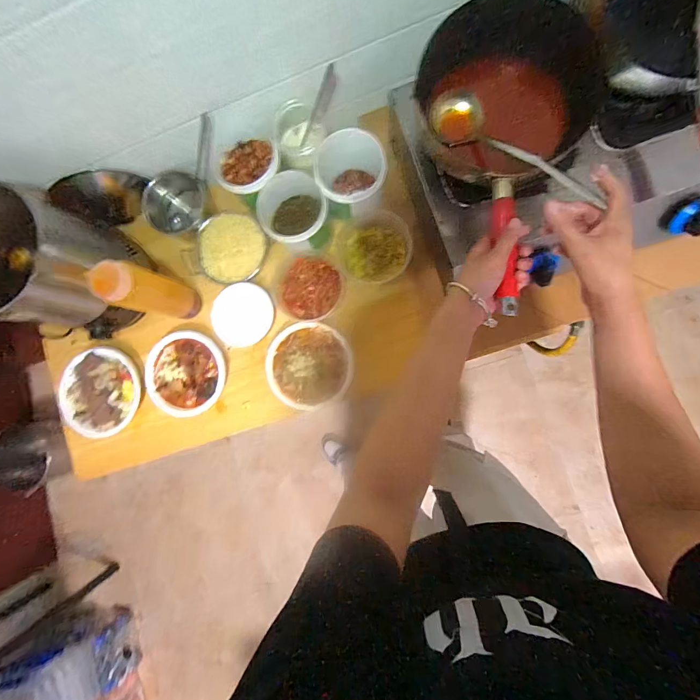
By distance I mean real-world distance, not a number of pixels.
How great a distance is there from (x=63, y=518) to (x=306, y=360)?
154.3 centimetres

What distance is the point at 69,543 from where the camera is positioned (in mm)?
1404

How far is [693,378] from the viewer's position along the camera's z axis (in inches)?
56.09

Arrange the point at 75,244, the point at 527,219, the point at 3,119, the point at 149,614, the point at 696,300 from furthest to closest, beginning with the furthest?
the point at 149,614 > the point at 696,300 > the point at 75,244 > the point at 3,119 > the point at 527,219

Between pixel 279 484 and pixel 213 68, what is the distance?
1.426 meters

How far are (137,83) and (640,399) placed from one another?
78.7cm

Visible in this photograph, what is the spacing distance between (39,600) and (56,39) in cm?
178.5

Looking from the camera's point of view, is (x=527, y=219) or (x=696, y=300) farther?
(x=696, y=300)

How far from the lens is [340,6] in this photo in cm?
54.3

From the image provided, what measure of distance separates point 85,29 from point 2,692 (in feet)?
6.411

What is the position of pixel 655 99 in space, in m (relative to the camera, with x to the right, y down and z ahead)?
(0.380, -0.313, 0.452)

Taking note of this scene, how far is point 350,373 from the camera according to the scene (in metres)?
0.630

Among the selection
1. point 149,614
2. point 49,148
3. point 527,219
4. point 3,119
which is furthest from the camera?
point 149,614

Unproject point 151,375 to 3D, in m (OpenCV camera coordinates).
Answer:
(-0.392, 0.051, 0.683)

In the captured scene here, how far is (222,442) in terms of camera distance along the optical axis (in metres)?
1.488

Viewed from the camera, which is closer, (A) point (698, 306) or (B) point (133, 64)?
(B) point (133, 64)

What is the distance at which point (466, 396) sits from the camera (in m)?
1.364

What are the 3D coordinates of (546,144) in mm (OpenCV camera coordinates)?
(279, -294, 513)

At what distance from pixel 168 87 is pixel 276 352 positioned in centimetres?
46.5

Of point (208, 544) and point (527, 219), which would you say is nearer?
point (527, 219)

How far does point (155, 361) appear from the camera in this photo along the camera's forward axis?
0.676 meters

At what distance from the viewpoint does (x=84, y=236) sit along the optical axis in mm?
656

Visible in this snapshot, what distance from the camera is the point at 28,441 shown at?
1.414m
